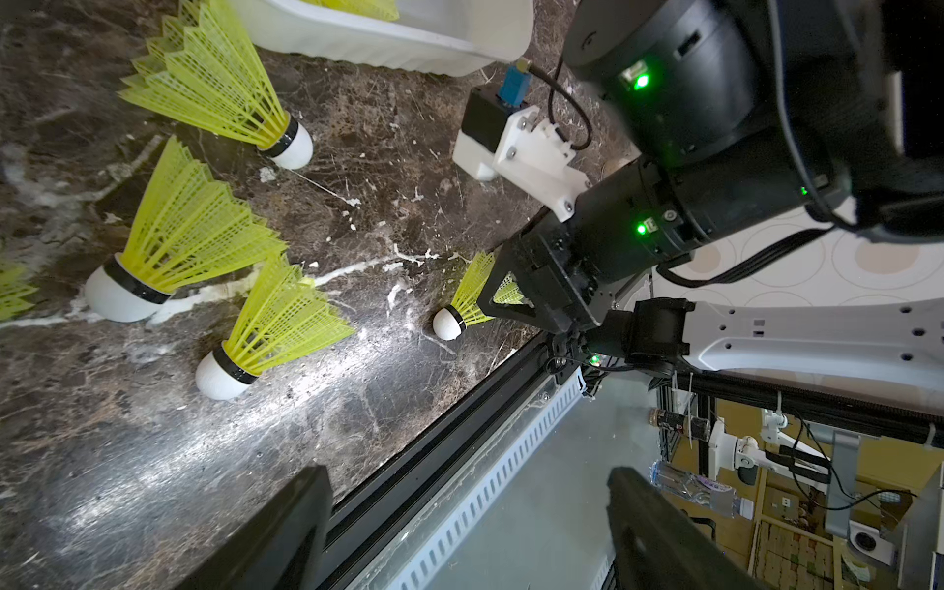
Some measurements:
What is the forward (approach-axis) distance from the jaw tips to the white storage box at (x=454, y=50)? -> 206mm
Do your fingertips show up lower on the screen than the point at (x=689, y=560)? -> no
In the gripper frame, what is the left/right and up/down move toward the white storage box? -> 8mm to the left / 125mm up
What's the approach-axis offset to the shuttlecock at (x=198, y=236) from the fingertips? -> 79mm
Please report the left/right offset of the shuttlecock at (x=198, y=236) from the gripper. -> 119mm to the left
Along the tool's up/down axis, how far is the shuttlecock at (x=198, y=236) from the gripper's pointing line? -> 43mm up
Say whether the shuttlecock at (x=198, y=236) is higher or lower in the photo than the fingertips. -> higher
